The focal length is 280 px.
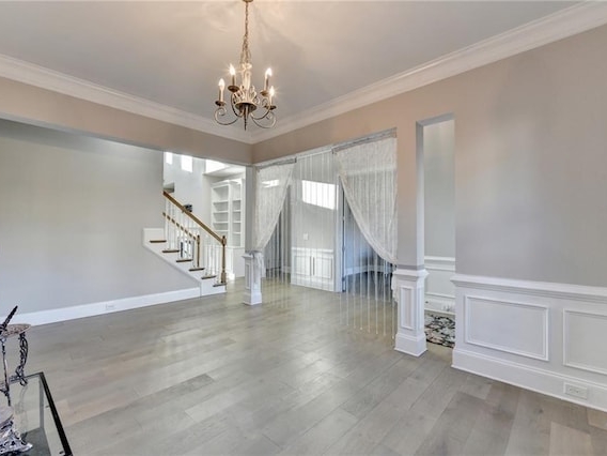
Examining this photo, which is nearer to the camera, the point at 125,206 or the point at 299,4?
the point at 299,4

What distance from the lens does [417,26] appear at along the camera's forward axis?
2.44m

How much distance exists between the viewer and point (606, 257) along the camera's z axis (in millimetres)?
2234

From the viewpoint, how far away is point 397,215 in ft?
10.9

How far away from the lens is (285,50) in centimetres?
273

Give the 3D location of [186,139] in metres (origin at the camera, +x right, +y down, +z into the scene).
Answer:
(-1.77, -1.33, 4.18)

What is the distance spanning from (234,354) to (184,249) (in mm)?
3551

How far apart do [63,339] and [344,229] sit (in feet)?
15.4

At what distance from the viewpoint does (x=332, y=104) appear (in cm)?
381

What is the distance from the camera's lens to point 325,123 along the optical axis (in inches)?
157

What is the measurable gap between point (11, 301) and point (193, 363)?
314 centimetres

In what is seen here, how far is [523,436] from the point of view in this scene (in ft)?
6.38

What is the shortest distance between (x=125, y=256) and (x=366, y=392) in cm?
448

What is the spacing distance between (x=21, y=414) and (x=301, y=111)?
13.5ft

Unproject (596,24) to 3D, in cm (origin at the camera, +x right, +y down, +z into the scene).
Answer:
(229, -159, 226)

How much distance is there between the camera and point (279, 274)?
5.98 meters

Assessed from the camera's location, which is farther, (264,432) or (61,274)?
(61,274)

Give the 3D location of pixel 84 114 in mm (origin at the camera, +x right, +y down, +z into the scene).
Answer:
(-2624, -1364, 3299)

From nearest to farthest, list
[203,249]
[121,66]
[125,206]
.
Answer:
1. [121,66]
2. [125,206]
3. [203,249]

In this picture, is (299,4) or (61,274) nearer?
(299,4)

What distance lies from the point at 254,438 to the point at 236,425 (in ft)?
0.64

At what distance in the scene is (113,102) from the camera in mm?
3493

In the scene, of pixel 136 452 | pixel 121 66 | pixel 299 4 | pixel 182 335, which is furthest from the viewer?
pixel 182 335
